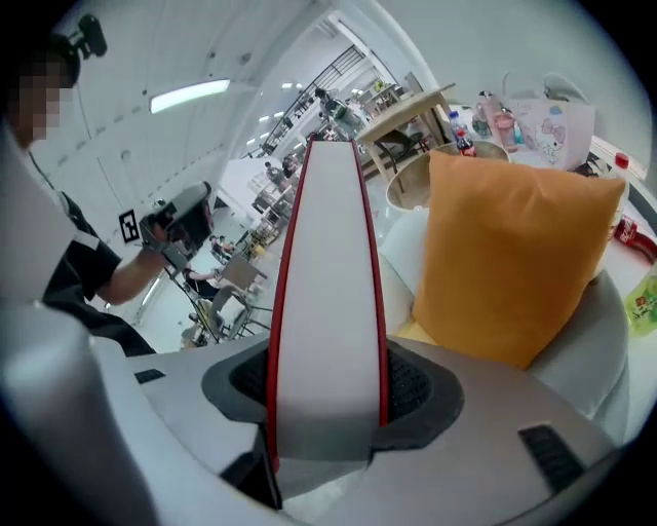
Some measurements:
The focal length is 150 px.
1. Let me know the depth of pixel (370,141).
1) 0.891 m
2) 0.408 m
1
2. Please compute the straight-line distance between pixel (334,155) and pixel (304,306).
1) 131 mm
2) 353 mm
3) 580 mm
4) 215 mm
1
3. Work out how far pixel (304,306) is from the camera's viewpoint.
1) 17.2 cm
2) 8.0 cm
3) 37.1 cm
2
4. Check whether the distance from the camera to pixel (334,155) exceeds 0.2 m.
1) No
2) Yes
1
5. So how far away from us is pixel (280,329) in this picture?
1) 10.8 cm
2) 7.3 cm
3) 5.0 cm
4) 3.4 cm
2
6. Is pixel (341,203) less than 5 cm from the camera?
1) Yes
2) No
2
